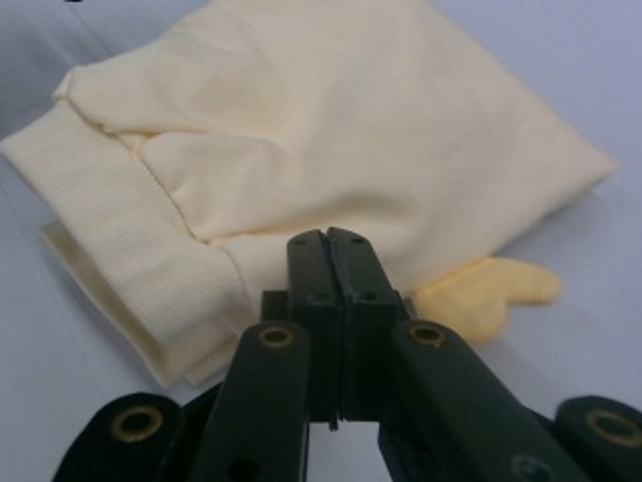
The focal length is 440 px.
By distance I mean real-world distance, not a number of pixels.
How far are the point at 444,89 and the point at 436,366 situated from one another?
0.14 meters

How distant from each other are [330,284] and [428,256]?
0.225 ft

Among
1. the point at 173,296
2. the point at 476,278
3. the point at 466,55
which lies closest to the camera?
the point at 173,296

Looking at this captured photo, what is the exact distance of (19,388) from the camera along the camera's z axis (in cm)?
16.0

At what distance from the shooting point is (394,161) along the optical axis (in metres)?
0.16

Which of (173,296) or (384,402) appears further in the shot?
(173,296)

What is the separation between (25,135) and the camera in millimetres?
144

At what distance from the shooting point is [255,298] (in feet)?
0.39

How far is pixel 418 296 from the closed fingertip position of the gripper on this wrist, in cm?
4.2

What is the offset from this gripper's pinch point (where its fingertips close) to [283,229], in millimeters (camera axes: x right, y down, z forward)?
(-11, -10, 27)

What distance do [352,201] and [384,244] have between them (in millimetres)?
19

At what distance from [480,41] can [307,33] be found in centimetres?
13.3

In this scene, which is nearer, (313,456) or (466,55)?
(313,456)

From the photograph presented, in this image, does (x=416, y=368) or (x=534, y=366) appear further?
(x=534, y=366)

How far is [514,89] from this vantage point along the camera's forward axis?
0.19 metres

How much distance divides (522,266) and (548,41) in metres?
0.19

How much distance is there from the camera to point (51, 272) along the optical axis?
0.613ft

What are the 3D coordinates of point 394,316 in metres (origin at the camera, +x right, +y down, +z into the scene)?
(0.013, 0.014, 0.081)

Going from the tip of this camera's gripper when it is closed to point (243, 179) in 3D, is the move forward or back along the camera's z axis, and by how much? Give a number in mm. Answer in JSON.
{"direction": "forward", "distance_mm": 27}

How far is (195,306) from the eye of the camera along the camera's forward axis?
0.12m

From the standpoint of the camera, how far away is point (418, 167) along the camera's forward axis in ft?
0.54

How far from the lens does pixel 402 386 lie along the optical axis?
0.222ft

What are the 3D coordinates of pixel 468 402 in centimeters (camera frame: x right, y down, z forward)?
(1.9, 2.1, 5.8)

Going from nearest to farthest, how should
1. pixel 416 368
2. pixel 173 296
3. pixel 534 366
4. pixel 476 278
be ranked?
pixel 416 368 → pixel 173 296 → pixel 476 278 → pixel 534 366

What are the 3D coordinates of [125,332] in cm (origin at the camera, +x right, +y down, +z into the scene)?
(-6.6, 3.1, 14.2)

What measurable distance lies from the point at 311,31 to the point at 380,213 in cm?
8.8

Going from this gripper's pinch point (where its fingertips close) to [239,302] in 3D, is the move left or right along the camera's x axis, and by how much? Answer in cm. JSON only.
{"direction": "left", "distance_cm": 2.2}
